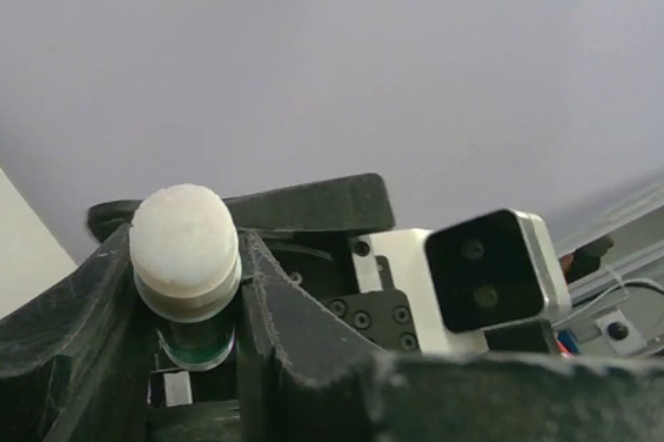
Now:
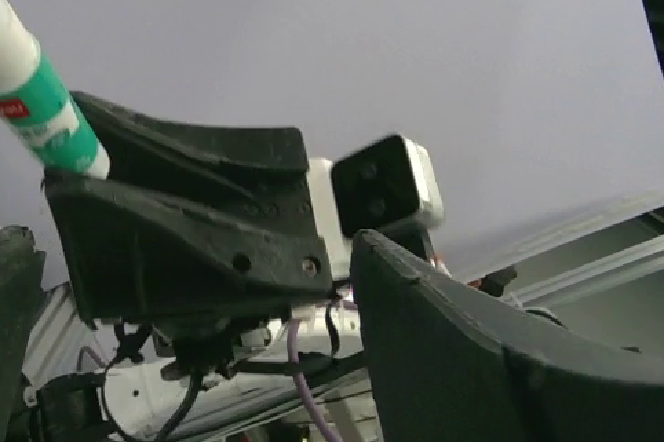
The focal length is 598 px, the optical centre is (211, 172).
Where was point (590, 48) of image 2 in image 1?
out of view
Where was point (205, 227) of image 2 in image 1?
moved
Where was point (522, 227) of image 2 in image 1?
[612, 194]
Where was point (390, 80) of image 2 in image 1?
[445, 56]
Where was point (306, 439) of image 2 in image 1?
hidden
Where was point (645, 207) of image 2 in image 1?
out of view
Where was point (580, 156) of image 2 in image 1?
out of view
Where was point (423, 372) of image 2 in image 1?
on the gripper
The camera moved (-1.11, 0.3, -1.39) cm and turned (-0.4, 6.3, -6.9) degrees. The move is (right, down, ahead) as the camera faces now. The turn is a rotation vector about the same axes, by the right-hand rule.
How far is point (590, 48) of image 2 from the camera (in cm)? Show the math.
Same point in image 1: out of view, so can't triangulate
Depth ≈ 82.3 cm
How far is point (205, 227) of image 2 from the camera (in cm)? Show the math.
Same point in image 1: it moved, so can't triangulate
Depth ≈ 21.3 cm
